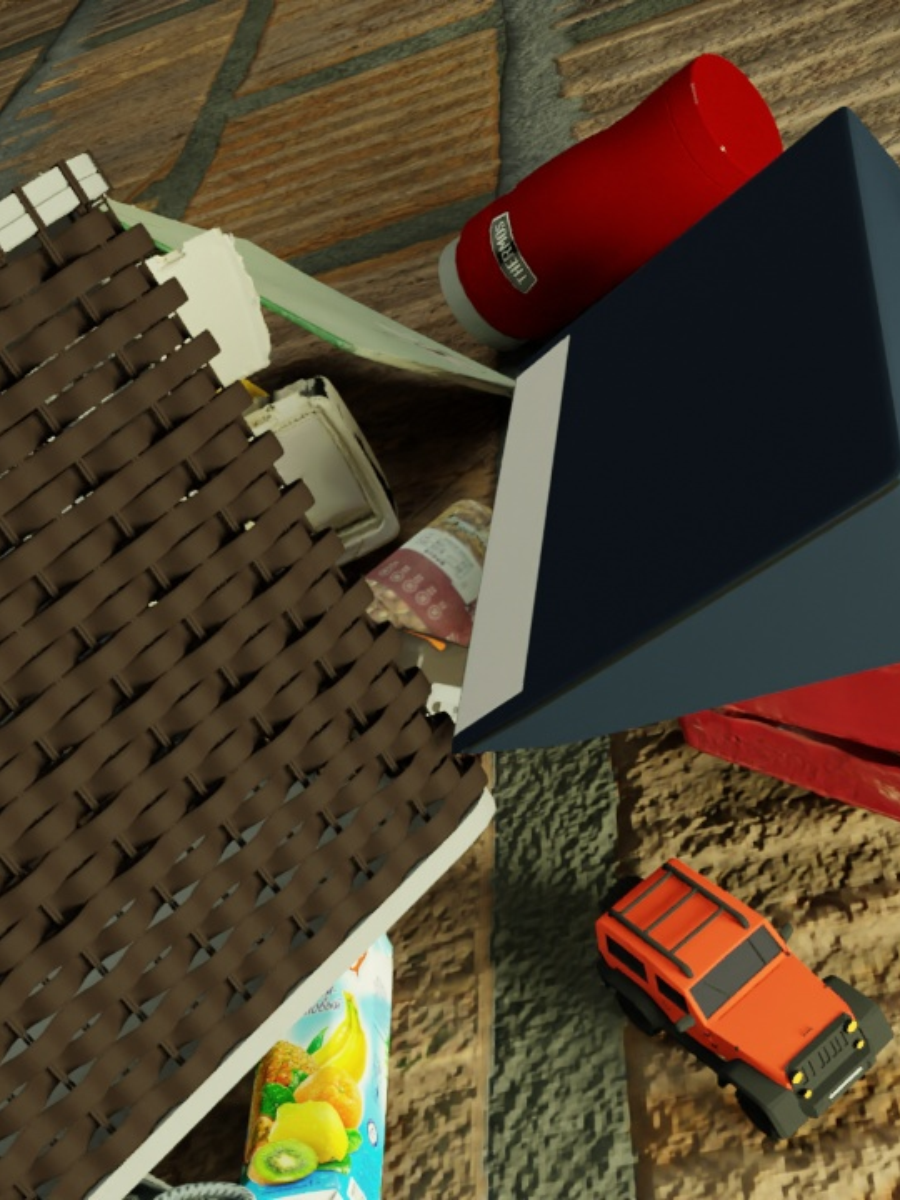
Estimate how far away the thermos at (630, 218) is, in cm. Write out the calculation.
Edges: (457, 320), (756, 88)
Actual size parallel to the image plane ≈ 21.8 cm
Size in the image = √((756 - 457)² + (320 - 88)²) = 378 px
Focal length ≈ 1530 px
Distance = focal length × actual size / size in the image = 1530 × 21.8 / 378 = 88.2 cm
